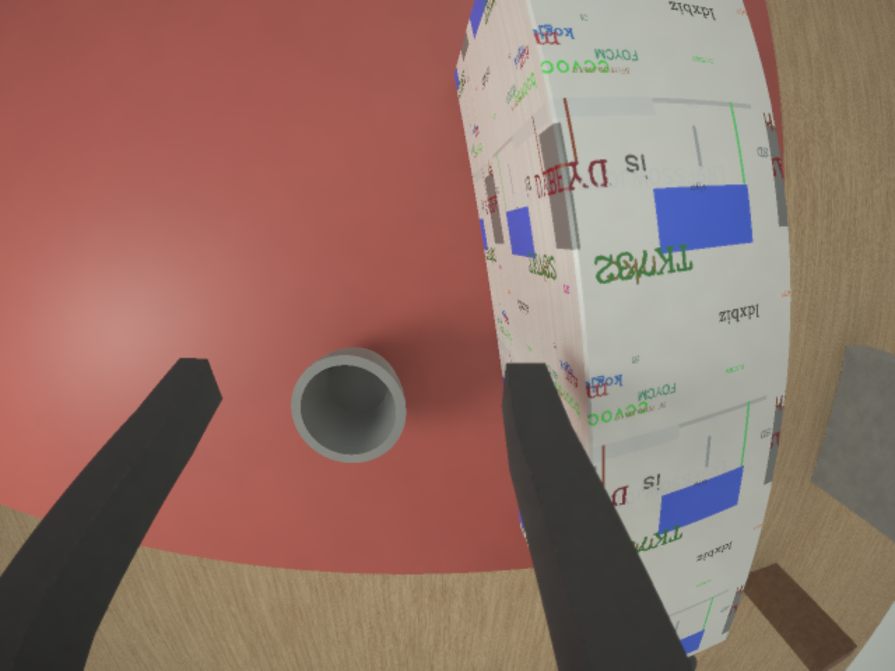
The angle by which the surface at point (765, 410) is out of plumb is 90 deg.
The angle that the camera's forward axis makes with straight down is 13 deg.
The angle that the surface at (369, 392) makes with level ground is 0 deg.
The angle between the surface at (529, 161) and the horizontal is 90 deg.
